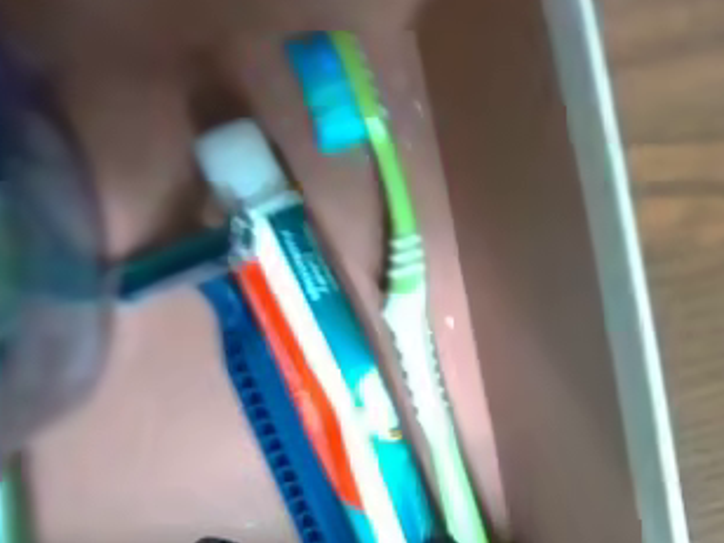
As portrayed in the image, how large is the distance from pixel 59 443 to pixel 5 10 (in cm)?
10.8

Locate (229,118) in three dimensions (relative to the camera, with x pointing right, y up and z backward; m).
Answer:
(-0.035, 0.039, -0.198)

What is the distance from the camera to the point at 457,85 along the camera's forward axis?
0.178 metres

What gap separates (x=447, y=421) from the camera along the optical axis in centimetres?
20.6

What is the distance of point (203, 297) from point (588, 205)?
0.354ft

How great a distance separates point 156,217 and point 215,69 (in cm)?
4.1

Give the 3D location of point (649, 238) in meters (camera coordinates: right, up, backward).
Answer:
(0.079, 0.009, -0.216)

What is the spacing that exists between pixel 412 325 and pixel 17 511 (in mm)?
111

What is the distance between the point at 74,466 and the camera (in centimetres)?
19.3

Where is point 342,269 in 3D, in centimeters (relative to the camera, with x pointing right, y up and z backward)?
(-0.6, 0.0, -20.3)

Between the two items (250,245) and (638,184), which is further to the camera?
(638,184)

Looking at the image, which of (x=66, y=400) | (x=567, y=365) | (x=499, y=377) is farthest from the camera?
(x=499, y=377)

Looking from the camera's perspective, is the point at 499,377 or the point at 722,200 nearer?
the point at 499,377

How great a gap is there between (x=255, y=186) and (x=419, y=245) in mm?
47

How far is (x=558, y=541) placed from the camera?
174mm

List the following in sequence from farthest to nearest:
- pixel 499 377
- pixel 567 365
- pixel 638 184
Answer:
1. pixel 638 184
2. pixel 499 377
3. pixel 567 365

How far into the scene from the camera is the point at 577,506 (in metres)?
0.157

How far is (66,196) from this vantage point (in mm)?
161

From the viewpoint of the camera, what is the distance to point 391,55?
0.667 feet

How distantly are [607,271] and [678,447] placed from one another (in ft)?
0.385

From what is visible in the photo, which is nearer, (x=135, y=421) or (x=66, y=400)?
(x=66, y=400)

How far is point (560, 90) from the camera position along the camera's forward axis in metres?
0.125

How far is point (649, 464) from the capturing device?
125 millimetres
